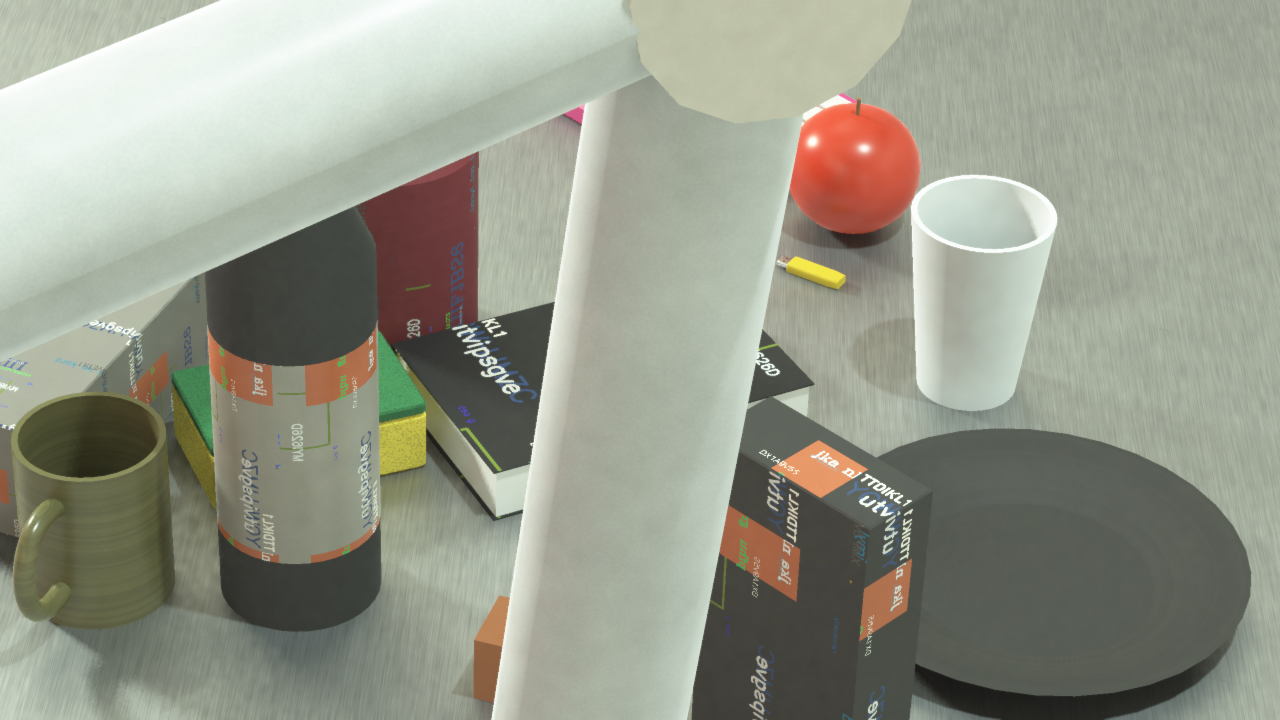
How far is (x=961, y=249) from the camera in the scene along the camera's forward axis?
1632 millimetres

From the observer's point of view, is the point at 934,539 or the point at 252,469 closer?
the point at 252,469

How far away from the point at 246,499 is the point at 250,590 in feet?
0.173

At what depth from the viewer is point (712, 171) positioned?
0.905 meters

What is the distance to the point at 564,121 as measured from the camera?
192.5cm

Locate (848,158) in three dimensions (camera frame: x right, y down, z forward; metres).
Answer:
(0.113, -0.109, 1.790)

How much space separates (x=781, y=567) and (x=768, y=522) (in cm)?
2.1

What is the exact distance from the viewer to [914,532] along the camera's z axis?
4.419ft

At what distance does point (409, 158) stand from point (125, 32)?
1.193 metres

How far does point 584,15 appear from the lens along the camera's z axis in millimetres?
847

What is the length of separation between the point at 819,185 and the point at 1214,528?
0.323 m

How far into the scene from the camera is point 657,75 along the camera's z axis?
0.867 m

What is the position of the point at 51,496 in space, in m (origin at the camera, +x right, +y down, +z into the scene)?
(-0.266, 0.062, 1.490)

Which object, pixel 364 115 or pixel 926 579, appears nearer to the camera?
pixel 364 115

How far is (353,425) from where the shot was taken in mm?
1482

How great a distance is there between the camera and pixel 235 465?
4.891 ft
